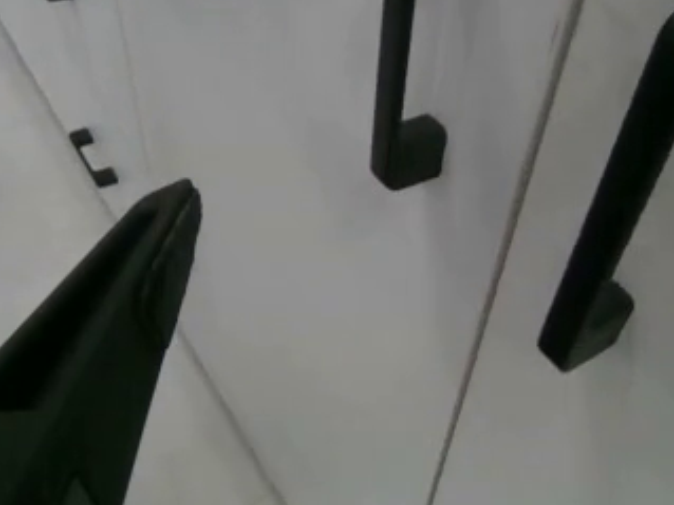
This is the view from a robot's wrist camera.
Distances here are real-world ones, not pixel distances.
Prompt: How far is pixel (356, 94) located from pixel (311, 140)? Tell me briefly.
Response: About 5.3 cm, straight-line.

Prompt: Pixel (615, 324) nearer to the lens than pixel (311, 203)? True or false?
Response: True

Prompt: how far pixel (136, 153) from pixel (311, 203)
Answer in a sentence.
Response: That's roughly 37.6 cm.

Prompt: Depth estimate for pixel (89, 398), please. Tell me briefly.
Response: Roughly 8.6 cm.

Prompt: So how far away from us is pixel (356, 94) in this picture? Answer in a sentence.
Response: It's roughly 24.1 cm from the lens.

